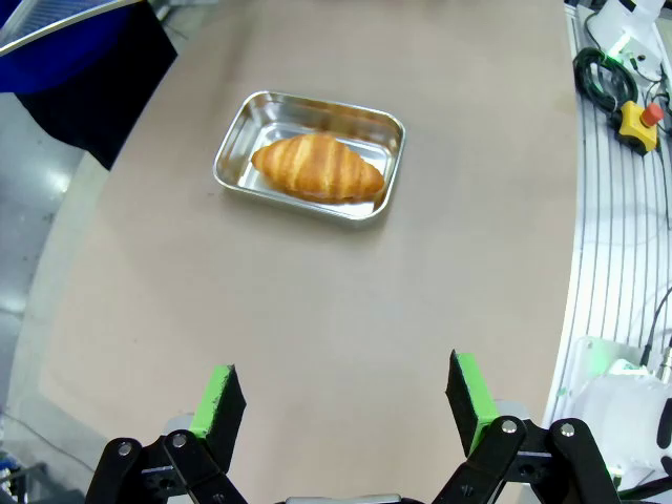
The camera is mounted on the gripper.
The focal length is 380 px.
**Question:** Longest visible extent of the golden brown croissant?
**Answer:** 13.0 cm

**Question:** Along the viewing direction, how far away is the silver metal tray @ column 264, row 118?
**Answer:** 43.4 cm

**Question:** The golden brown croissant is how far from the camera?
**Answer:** 39.2 cm

